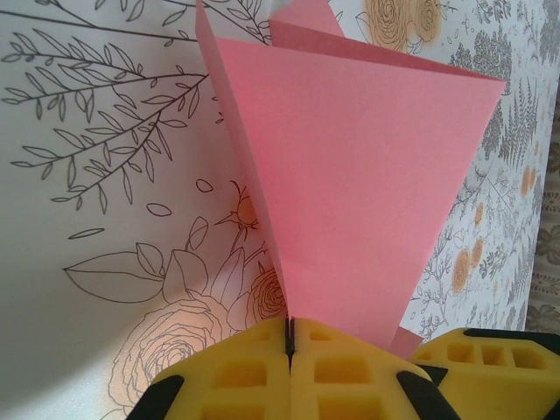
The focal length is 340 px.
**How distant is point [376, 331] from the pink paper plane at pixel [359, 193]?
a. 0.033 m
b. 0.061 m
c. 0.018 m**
b

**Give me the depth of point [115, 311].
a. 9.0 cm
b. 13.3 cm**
a

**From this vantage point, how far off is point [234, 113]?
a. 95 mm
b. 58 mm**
a

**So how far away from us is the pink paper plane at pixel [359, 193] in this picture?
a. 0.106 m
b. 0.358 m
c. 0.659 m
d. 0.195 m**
a

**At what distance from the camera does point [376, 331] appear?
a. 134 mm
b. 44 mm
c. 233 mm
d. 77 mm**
a

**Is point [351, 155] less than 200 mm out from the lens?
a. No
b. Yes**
b

